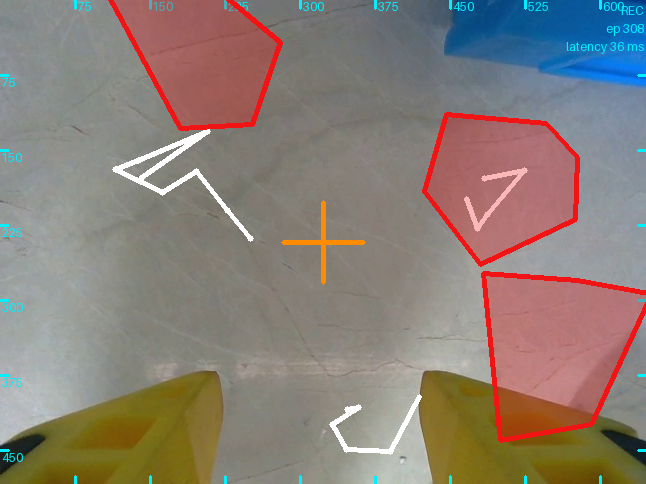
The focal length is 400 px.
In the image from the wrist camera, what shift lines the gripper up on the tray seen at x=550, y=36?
Approximately 2.8 inches right and 3.0 inches up.
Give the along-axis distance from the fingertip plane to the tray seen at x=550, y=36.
It's 2.7 inches.
